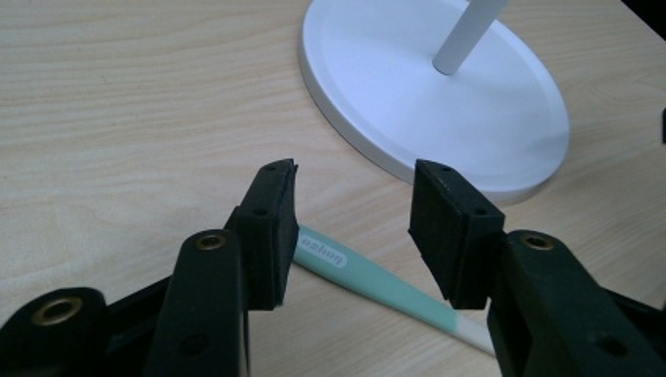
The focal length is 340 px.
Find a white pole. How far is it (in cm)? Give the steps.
Position in the image: (459, 52)
Endpoints: (456, 24), (478, 39)
Span in pixels = √((478 − 456)² + (39 − 24)²) = 27 px
Real span ≈ 1.7 cm
Depth = focal length × real span ÷ span in pixels = 340 × 1.7 ÷ 27 = 21.4 cm
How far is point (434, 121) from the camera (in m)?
0.213
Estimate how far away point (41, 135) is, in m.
0.153
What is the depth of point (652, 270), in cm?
21.8
